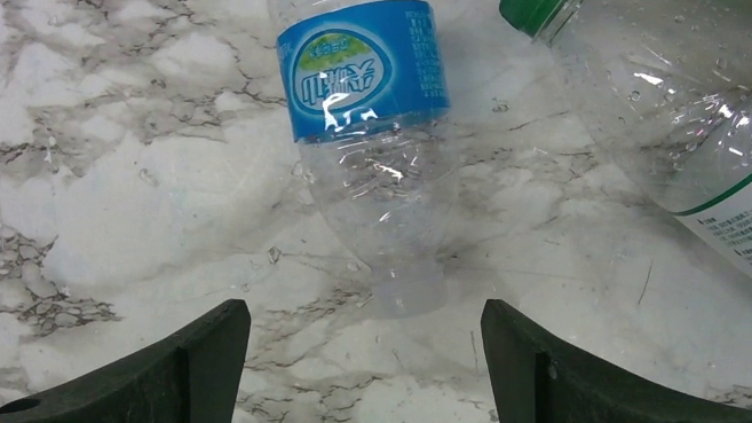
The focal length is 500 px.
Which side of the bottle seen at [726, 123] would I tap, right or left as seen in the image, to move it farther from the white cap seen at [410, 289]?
left

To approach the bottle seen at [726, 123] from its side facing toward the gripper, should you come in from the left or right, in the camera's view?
left

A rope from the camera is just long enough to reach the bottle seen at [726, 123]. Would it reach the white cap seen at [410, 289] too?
no

